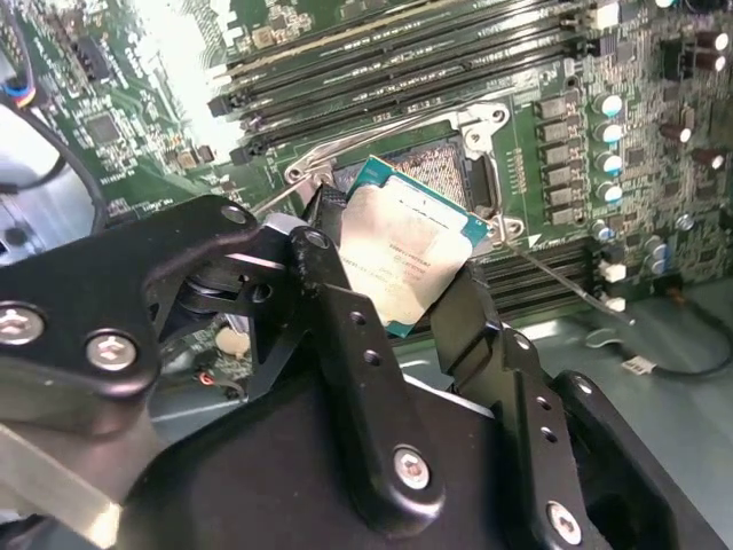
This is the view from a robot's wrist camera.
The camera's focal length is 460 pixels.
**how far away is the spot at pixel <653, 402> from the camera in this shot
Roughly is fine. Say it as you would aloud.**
twenty centimetres

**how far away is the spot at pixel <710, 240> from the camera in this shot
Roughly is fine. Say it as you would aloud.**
twenty-three centimetres

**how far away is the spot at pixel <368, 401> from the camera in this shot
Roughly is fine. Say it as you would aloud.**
seven centimetres

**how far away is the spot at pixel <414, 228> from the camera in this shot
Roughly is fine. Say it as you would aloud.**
fourteen centimetres

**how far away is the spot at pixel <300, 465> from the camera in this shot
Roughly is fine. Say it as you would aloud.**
six centimetres

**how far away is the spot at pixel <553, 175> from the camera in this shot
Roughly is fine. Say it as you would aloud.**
twenty-one centimetres

